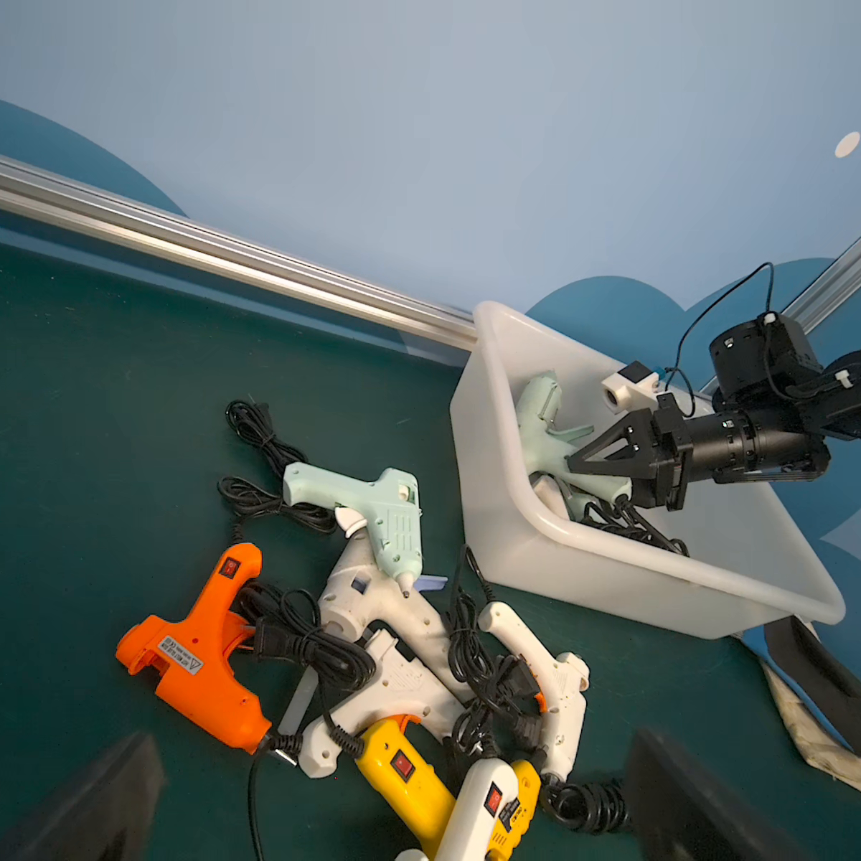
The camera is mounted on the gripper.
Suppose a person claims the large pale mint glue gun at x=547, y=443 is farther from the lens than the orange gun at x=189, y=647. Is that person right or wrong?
right
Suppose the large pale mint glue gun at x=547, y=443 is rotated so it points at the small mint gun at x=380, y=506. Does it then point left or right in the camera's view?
left
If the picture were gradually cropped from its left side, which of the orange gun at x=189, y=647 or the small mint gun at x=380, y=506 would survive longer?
the small mint gun
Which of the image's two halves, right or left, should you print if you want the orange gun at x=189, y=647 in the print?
left
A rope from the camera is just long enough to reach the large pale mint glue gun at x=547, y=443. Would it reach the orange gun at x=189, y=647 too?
yes
